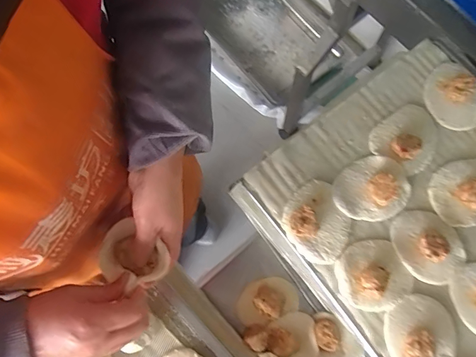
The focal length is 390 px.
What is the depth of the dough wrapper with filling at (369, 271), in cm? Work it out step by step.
Opposite edges: (350, 244), (391, 308)
Actual size ≈ 9.8 cm
Size in pixels = √((391 − 350)² + (308 − 244)²) = 76 px
Depth = focal length × actual size / size in pixels = 390 × 9.8 / 76 = 50.3 cm
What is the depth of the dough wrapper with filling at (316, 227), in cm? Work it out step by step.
Opposite edges: (295, 192), (335, 262)
Actual size ≈ 10.9 cm
Size in pixels = √((335 − 295)² + (262 − 192)²) = 81 px
Depth = focal length × actual size / size in pixels = 390 × 10.9 / 81 = 52.5 cm
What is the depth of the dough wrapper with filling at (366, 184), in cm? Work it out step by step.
Opposite edges: (332, 188), (411, 188)
Actual size ≈ 11.0 cm
Size in pixels = 411 − 332 = 79 px
Depth = focal length × actual size / size in pixels = 390 × 11.0 / 79 = 54.3 cm
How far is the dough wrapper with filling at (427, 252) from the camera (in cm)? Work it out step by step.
Opposite edges: (393, 219), (455, 269)
Actual size ≈ 10.7 cm
Size in pixels = √((455 − 393)² + (269 − 219)²) = 80 px
Depth = focal length × actual size / size in pixels = 390 × 10.7 / 80 = 52.2 cm
